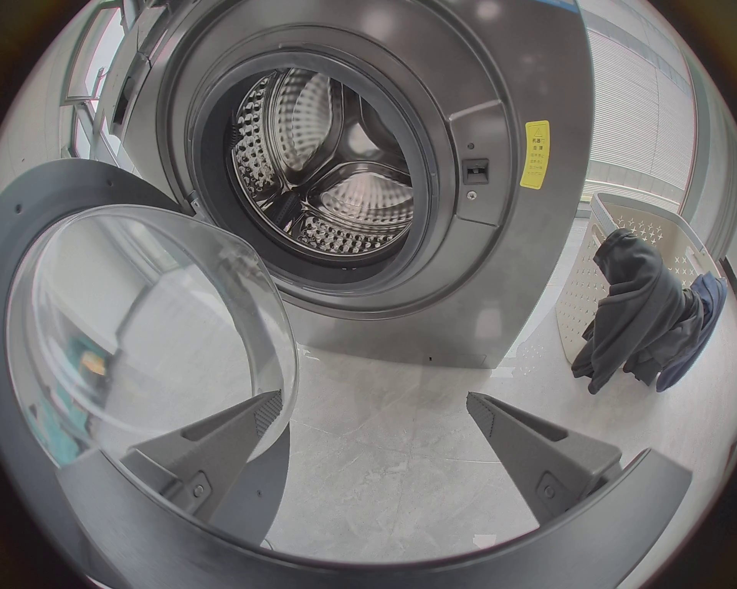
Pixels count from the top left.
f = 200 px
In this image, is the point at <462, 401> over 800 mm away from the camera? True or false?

False

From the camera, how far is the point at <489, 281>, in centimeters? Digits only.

21.7

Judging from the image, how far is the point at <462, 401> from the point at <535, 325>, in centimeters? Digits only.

30.4

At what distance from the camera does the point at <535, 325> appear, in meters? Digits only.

0.464

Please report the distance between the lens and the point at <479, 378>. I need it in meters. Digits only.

0.438

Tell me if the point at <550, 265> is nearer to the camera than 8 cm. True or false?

False

